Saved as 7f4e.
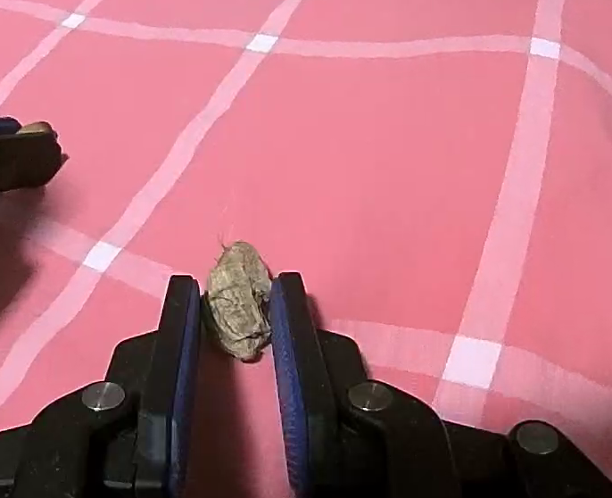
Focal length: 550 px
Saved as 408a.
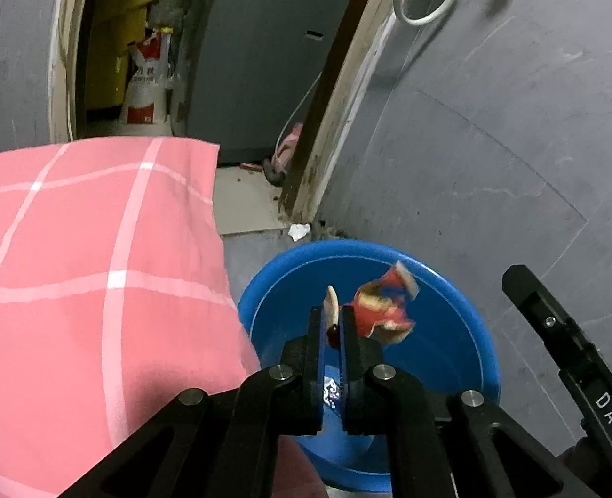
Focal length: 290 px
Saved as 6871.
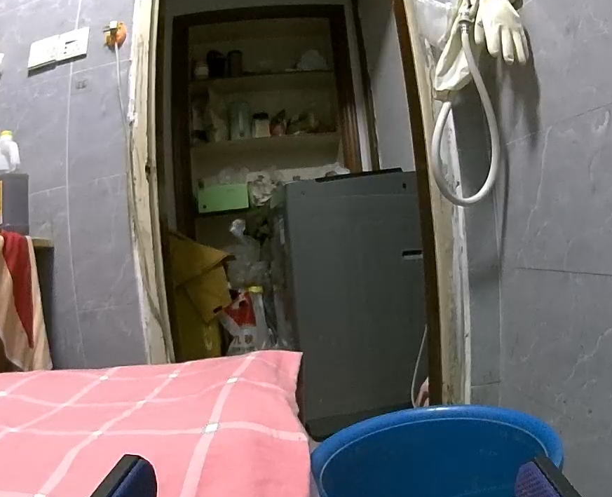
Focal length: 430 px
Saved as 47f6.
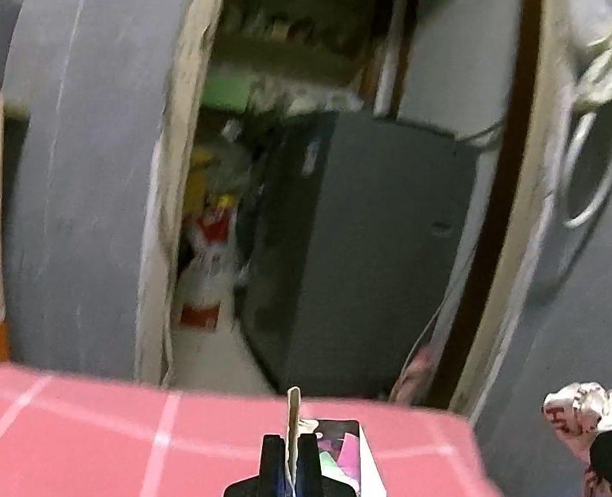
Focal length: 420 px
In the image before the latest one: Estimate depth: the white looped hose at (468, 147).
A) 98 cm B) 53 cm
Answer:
A
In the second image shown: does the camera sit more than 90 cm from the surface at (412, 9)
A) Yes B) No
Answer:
B
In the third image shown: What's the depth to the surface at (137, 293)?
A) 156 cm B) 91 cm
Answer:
B
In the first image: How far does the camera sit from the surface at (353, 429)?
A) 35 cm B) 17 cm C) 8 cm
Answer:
C
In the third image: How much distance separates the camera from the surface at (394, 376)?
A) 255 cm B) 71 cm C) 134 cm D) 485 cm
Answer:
C
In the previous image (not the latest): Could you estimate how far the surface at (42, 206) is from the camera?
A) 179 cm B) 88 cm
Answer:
B
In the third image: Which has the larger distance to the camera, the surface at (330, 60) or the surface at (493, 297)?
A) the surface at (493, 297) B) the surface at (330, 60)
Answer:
B
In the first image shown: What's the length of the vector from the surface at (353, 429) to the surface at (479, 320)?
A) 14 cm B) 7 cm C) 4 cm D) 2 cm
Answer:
C
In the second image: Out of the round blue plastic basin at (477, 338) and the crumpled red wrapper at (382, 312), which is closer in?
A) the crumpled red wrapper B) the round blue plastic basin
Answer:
A
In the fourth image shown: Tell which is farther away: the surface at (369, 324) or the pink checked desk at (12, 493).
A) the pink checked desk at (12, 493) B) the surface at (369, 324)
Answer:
B
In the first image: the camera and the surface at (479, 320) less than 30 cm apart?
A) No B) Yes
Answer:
B
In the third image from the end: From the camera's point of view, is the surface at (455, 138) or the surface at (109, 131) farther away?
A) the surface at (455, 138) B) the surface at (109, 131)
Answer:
B
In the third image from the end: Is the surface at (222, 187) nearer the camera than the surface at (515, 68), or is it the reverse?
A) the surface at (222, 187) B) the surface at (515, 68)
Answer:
B
